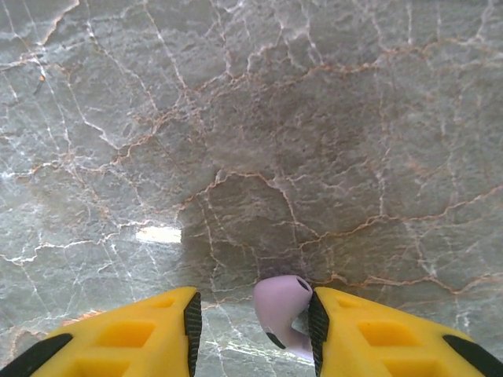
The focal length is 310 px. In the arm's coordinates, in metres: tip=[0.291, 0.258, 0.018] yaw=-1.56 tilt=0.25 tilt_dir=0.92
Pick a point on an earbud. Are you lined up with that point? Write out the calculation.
Earbud: at (281, 298)
Where the gripper would land: (255, 301)
Gap right in the picture ≈ 0.008 m
Gap up in the picture ≈ 0.005 m
Picture right, in the arm's axes = (cos(yaw), sin(yaw)) = (cos(-1.56), sin(-1.56)) = (0.011, -1.000)
Picture up, in the arm's axes = (-sin(yaw), cos(yaw)) = (1.000, 0.011)
Move = gap right × picture right + gap up × picture up = 0.008 × (0.011, -1.000) + 0.005 × (1.000, 0.011) = (0.005, -0.008) m
Target = tip + move = (0.291, 0.258) + (0.005, -0.008) = (0.296, 0.250) m
Distance to move = √(0.005² + (-0.008)²) = 0.009 m
Lined up (within 0.02 m)? 0.009 < 0.02, so yes
